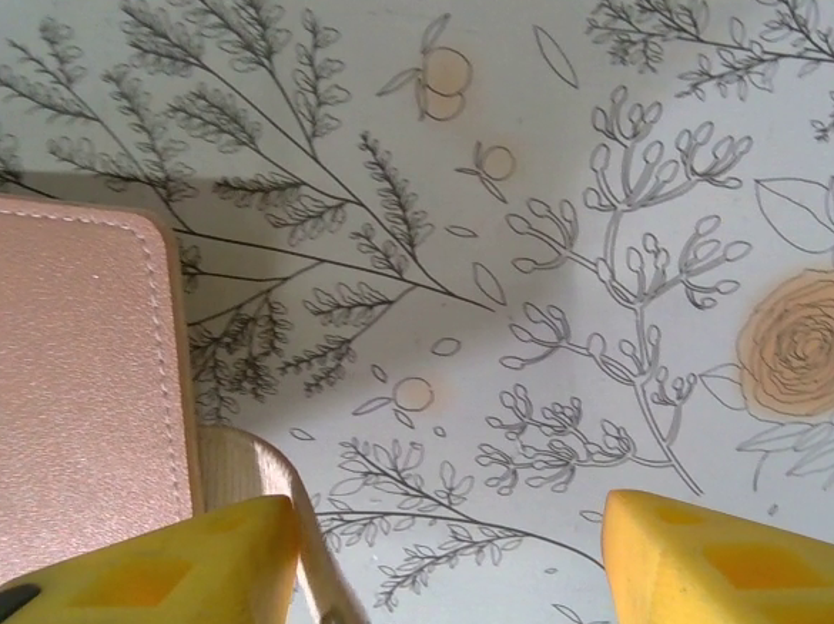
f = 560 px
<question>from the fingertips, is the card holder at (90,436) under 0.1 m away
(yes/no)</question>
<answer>Yes</answer>
